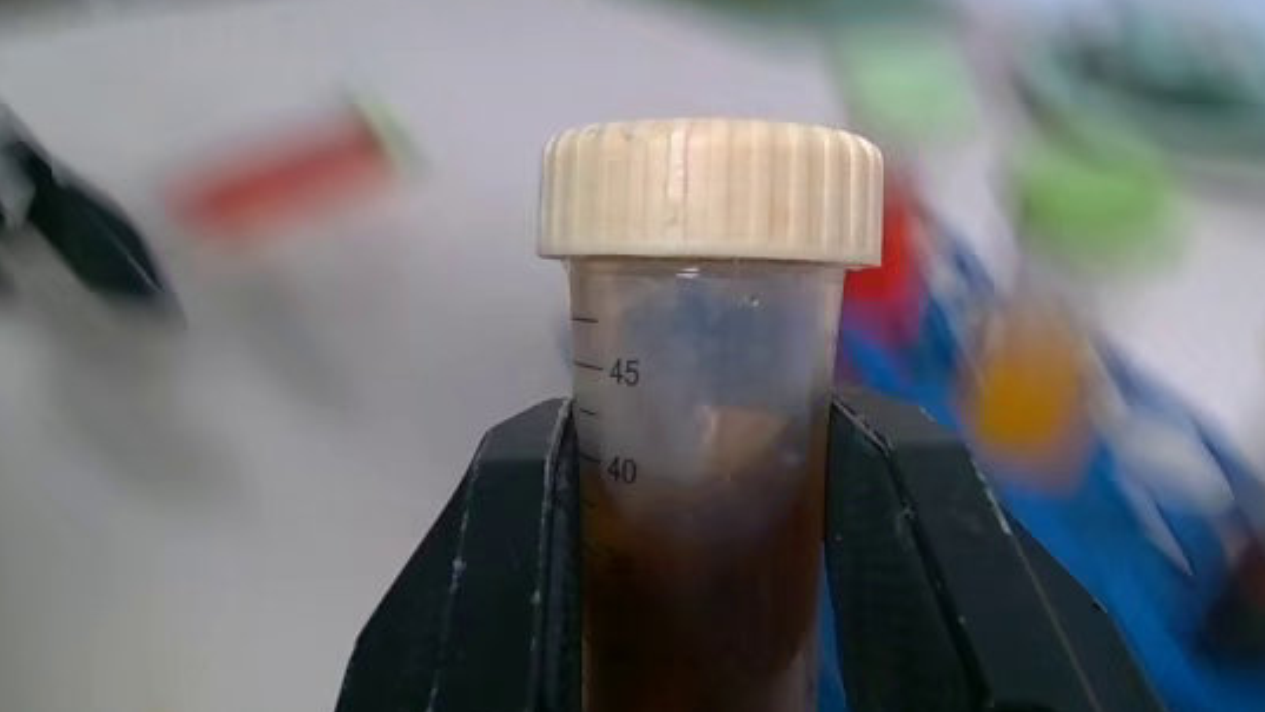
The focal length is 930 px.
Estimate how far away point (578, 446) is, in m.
0.092
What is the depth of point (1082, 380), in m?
0.212
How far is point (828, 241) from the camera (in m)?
0.085
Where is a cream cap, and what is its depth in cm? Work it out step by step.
Location: (634, 189)
Edge pixels: (544, 184), (883, 195)
Size in pixels = sqrt((883 - 544)^2 + (195 - 184)^2) = 339 px
Physical size: about 3.3 cm
Depth = focal length * physical size / size in pixels = 930 * 3.3 / 339 = 9.1 cm
